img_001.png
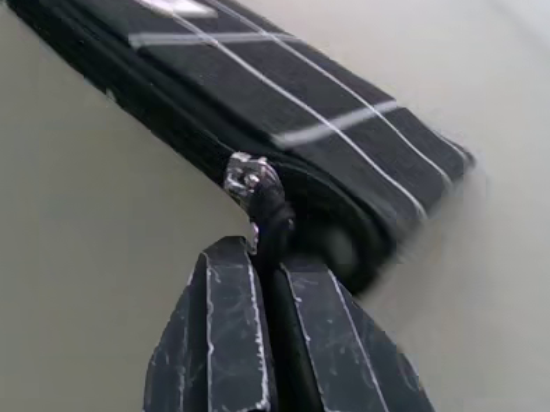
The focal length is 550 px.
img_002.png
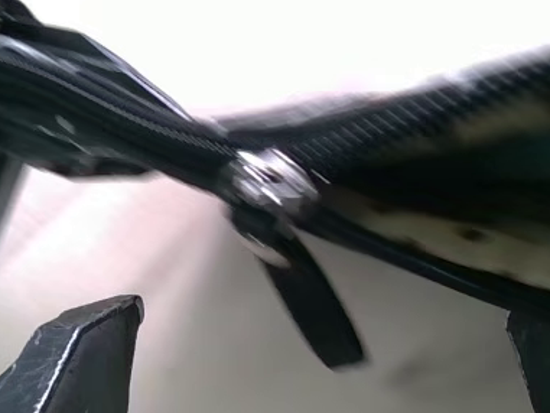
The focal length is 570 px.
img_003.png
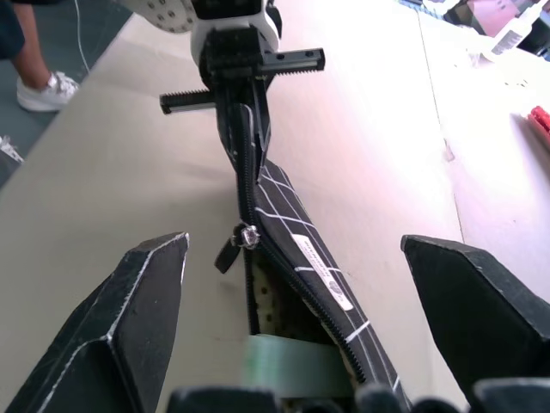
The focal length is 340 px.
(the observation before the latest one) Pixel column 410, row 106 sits 8.3 cm from the camera.
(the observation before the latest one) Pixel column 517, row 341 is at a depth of 9.7 cm.
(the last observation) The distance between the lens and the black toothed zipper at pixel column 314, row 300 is 14.2 cm.
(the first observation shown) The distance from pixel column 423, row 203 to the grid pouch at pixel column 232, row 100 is 4.9 cm.
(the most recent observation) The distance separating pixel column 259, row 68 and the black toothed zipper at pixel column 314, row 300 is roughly 14.3 cm.
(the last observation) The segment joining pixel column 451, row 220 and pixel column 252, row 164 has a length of 24.3 cm.
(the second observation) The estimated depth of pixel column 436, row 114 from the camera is 8.1 cm.
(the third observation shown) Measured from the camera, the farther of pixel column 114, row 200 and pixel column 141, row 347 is pixel column 114, row 200.
